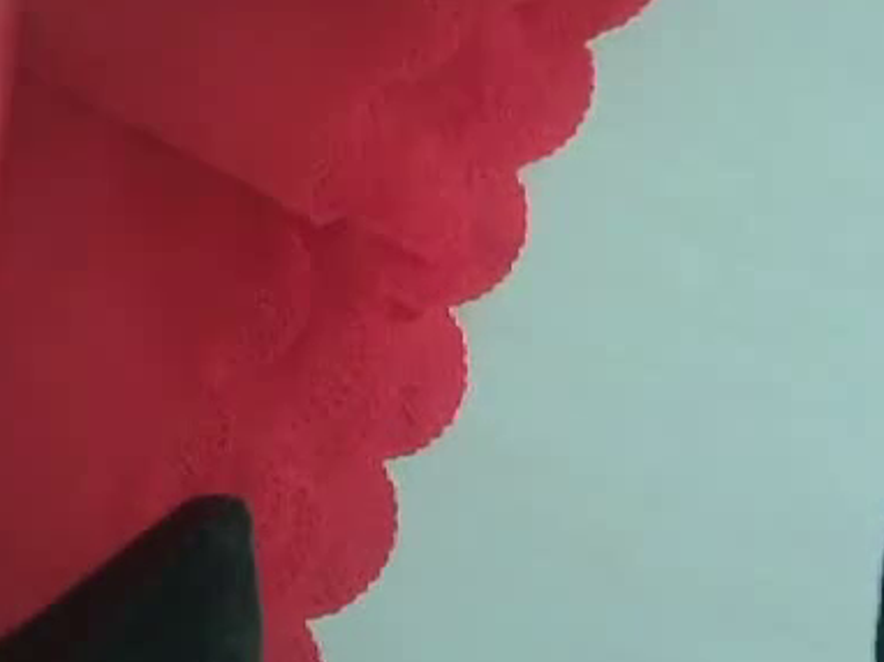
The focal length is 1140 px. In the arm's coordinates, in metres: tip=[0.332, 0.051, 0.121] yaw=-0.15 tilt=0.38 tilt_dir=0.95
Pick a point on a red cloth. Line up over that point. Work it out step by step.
Red cloth: at (177, 100)
Spot straight below the gripper: (449, 404)
Error right in the picture ≈ -0.058 m
Error up in the picture ≈ 0.065 m
Picture right, in the arm's axes = (cos(yaw), sin(yaw)) = (cos(-0.15), sin(-0.15)) = (0.989, -0.149)
Picture up, in the arm's axes = (-sin(yaw), cos(yaw)) = (0.149, 0.989)
Move = error right × picture right + error up × picture up = -0.058 × (0.989, -0.149) + 0.065 × (0.149, 0.989) = (-0.048, 0.073) m
Goal = tip + move = (0.332, 0.051) + (-0.048, 0.073) = (0.284, 0.124) m
Length of the move = √((-0.048)² + 0.073²) = 0.087 m
Lined up before moving (within 0.02 m)? 0.087 ≥ 0.02, so no
